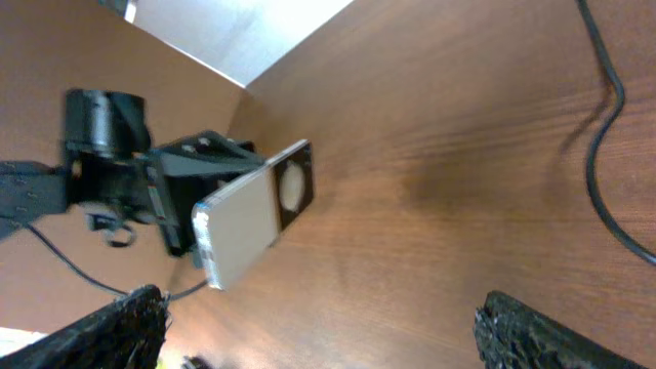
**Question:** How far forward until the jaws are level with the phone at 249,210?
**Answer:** 153 mm.

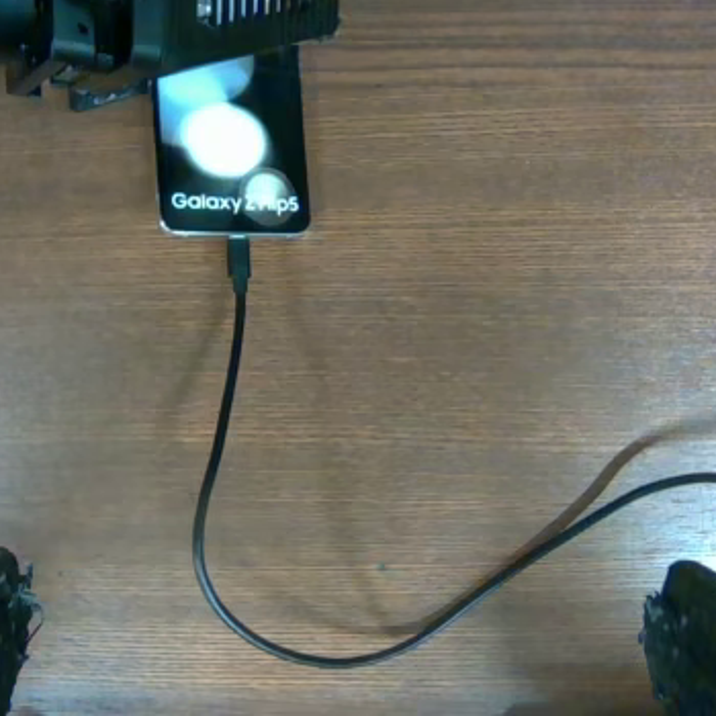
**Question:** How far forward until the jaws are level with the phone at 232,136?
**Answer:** 265 mm.

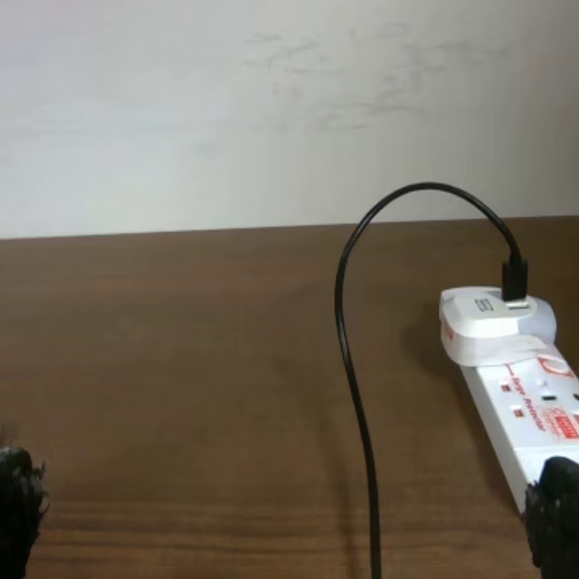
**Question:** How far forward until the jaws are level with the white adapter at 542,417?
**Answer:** 172 mm.

